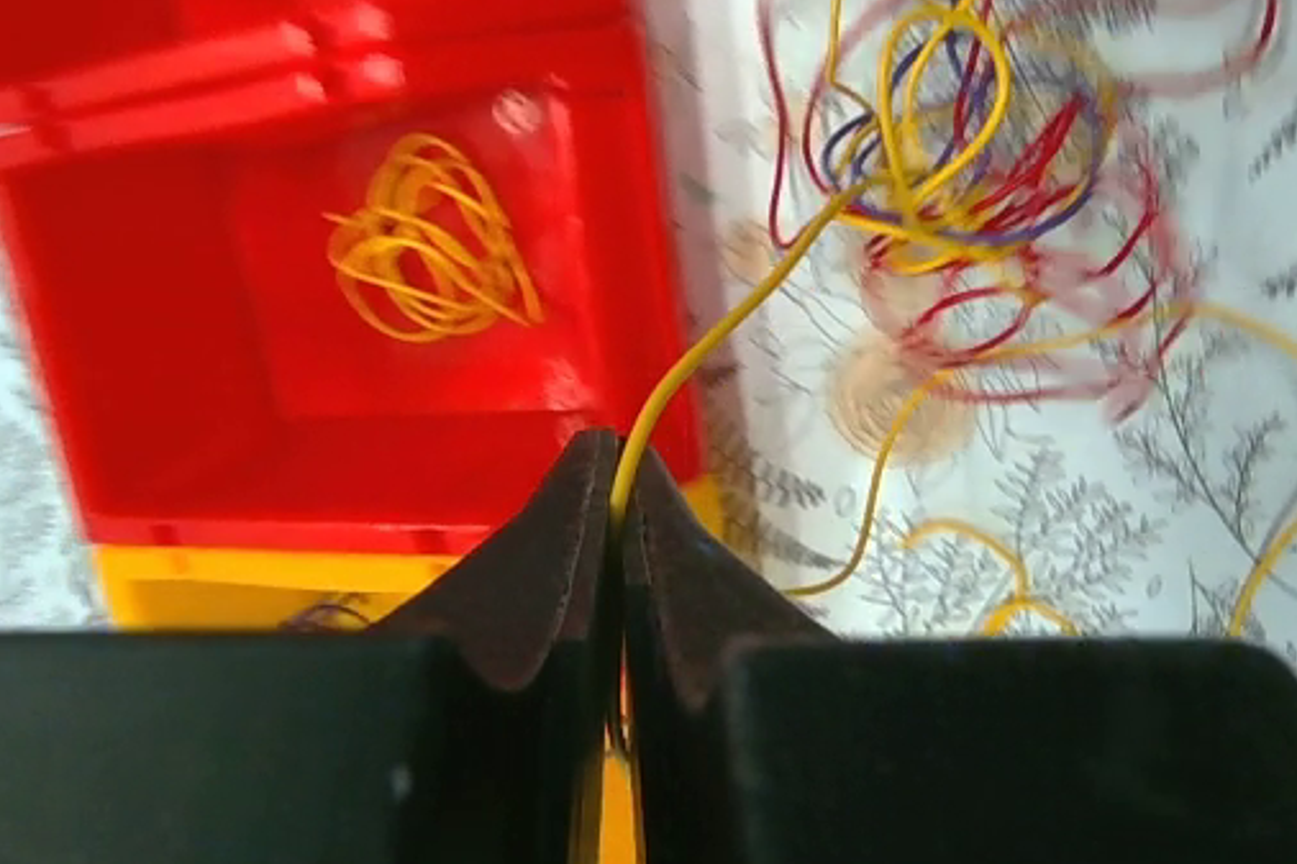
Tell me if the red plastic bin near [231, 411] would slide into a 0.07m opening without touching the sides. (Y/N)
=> N
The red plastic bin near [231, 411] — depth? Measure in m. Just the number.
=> 0.332
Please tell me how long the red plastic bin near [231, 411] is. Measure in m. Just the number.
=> 0.179
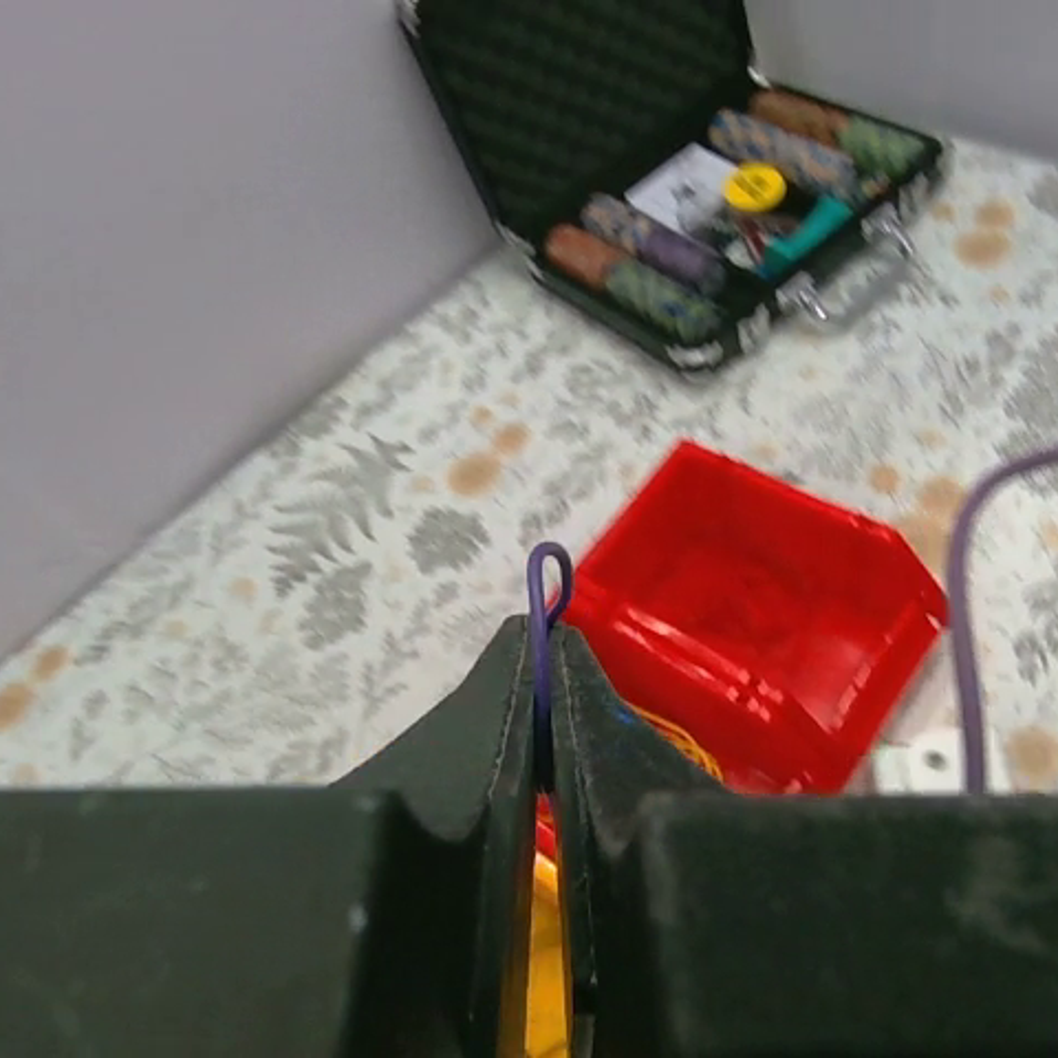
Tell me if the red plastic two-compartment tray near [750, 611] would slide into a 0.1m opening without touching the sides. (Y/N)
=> N
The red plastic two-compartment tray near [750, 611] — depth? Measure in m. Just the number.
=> 0.538
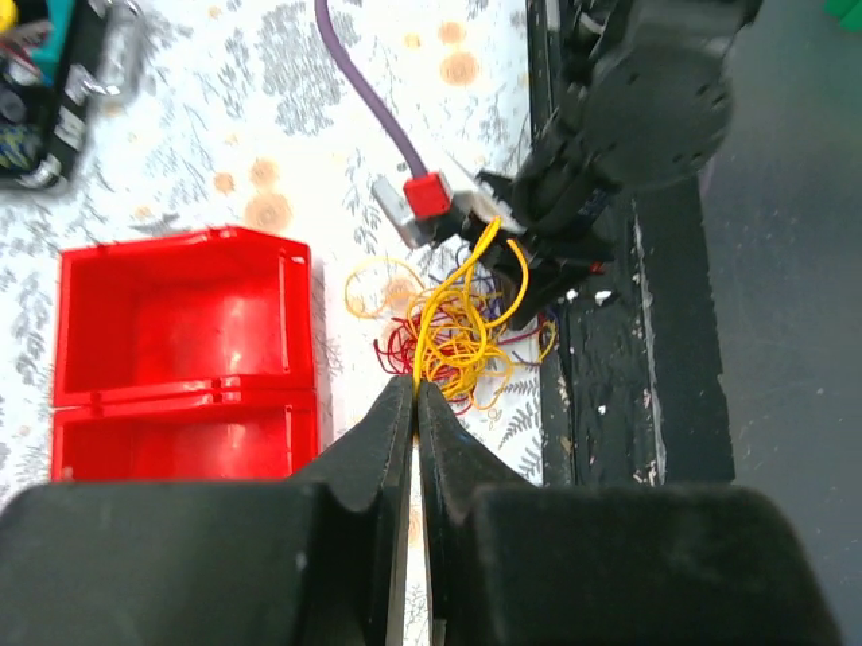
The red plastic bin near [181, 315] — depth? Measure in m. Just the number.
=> 0.459
